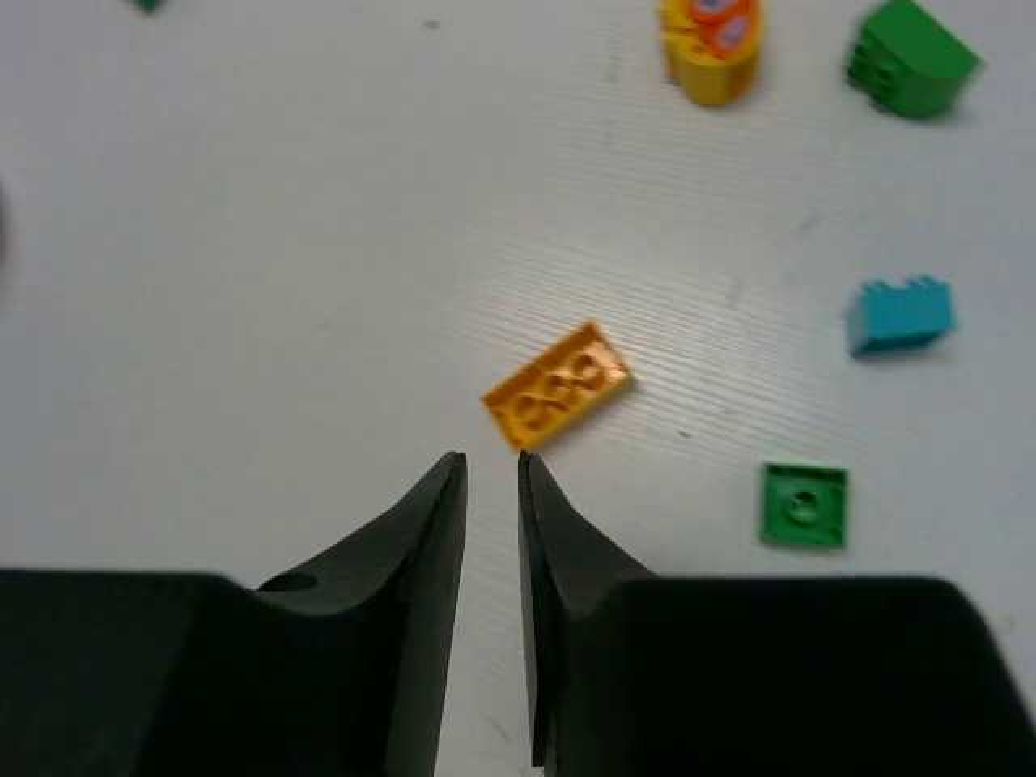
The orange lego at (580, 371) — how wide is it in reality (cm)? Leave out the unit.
3.3
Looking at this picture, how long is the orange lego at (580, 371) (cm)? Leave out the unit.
6.3
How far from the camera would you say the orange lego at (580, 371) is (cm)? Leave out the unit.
28.9
